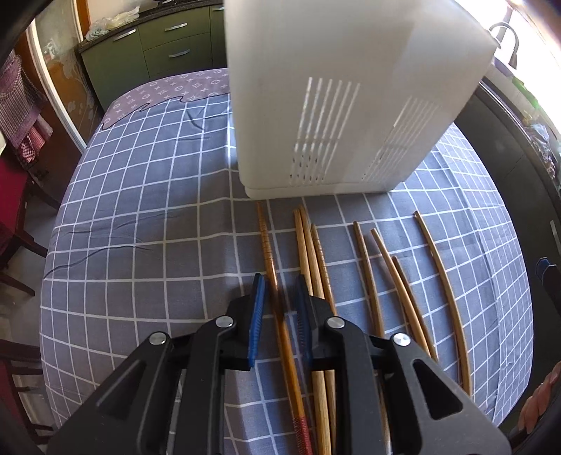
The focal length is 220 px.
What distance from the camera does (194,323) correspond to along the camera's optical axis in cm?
11.6

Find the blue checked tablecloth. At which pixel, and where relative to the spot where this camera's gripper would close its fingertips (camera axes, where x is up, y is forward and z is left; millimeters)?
[140,210], offset (50, 16, 110)

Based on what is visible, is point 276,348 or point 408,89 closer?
point 408,89

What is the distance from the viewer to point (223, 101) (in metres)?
0.213

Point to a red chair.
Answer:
[14, 196]

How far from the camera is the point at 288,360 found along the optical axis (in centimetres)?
11.0

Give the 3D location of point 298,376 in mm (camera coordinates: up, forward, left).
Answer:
(-89, 107, -12)

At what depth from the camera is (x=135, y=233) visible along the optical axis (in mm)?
138

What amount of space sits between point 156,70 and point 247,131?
63.53 inches

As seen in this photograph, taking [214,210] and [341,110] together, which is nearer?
[341,110]

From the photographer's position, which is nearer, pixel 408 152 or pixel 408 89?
pixel 408 89

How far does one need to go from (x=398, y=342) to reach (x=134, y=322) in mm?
150

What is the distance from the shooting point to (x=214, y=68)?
1236 millimetres

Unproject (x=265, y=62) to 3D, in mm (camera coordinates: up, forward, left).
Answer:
(62, 62, 5)

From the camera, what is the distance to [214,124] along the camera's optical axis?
0.193 m

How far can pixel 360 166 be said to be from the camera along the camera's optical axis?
0.131m

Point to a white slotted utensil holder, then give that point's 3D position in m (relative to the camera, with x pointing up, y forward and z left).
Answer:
(344, 105), at (0.057, 0.084, -0.030)

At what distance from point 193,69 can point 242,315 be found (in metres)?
1.724

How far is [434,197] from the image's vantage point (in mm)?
177
